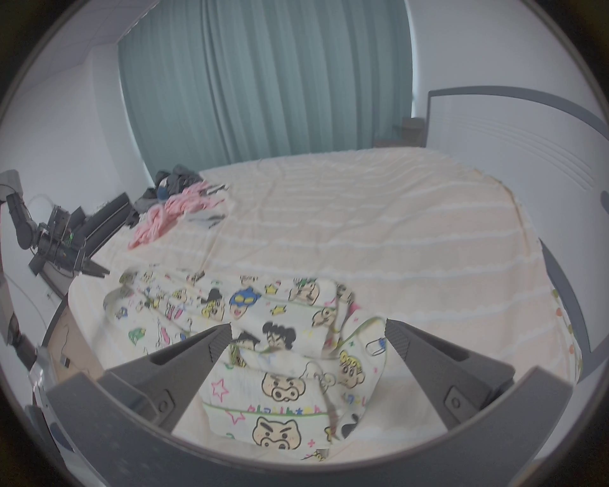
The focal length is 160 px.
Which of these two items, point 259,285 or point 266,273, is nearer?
point 259,285

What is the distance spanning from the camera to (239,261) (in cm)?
34.5

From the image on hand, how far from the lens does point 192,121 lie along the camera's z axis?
49.81 inches

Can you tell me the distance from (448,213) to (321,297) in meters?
0.335

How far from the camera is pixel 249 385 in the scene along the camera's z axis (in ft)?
0.486

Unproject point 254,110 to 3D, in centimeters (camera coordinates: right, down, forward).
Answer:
(-45.2, -119.2, 119.3)

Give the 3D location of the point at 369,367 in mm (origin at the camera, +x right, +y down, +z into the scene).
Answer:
(81, 154, 166)

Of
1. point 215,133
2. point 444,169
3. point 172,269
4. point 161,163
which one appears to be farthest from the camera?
point 161,163

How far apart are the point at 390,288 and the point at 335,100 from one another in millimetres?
1490

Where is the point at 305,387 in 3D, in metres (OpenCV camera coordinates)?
(0.001, 0.167, 0.152)

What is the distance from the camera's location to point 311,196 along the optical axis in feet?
1.775

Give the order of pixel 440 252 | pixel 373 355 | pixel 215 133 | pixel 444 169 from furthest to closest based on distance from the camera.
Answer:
pixel 215 133 → pixel 444 169 → pixel 440 252 → pixel 373 355

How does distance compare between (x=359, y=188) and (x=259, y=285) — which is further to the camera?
(x=359, y=188)

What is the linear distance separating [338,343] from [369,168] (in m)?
0.685

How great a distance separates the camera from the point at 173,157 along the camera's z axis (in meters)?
1.569

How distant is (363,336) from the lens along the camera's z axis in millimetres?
198

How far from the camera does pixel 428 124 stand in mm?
801

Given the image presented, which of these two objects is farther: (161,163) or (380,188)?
(161,163)

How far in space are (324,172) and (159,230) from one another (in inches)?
29.16

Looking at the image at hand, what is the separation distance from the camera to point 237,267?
1.089ft

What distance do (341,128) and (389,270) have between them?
55.90 inches

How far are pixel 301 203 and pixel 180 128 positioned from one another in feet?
6.497

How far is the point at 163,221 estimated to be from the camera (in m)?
0.504
